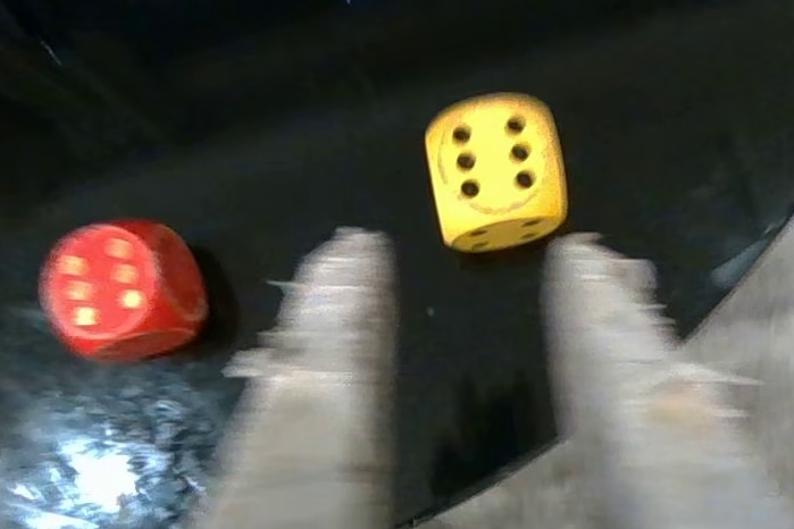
Input: Which is nearer the right edge of the frame, the red die at x=123, y=288 or the yellow die at x=495, y=174?
Output: the yellow die
Input: Rotate the picture so its right edge becomes the top. Is the red die at x=123, y=288 now below or above the yellow die at x=495, y=174?
Output: below
